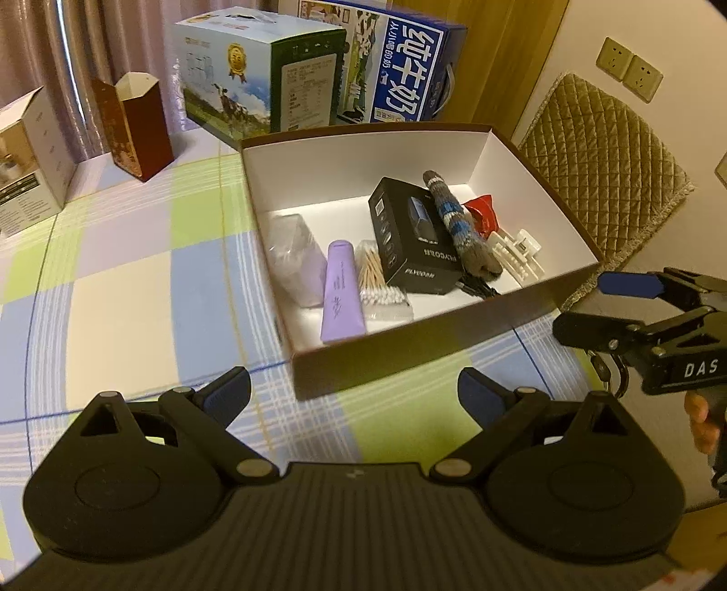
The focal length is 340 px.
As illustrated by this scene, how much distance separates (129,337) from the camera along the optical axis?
0.304 m

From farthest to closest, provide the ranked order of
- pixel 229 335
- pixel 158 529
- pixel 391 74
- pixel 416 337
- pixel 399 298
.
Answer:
pixel 391 74 → pixel 399 298 → pixel 229 335 → pixel 416 337 → pixel 158 529

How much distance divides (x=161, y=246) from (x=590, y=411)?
436 millimetres

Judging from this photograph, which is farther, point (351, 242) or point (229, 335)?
point (351, 242)

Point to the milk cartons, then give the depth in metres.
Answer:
(395,73), 0.442 metres

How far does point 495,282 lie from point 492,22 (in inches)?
23.14

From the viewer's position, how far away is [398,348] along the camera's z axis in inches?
10.03

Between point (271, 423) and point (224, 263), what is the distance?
18.9 cm

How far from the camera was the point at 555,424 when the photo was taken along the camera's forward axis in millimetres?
79

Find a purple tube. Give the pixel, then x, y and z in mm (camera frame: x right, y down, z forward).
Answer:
(341, 291), at (-14, 2, 335)

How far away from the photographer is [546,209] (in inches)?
14.45

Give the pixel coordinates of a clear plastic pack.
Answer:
(293,262)

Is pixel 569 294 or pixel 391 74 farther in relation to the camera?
pixel 391 74

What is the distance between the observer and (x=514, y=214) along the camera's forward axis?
0.427m

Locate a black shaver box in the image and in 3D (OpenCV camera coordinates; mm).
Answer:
(411, 241), at (58, -49, 342)

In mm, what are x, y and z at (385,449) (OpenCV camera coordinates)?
(27, 146, 286)

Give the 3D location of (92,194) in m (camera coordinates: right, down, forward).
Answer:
(-0.414, -0.149, 0.402)

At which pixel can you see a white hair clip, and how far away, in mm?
(518, 252), 379 mm

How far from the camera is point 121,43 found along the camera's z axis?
2.454 ft

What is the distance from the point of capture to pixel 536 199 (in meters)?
0.379

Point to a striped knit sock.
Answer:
(459, 232)

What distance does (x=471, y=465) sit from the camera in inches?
2.38

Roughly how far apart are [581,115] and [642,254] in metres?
0.365
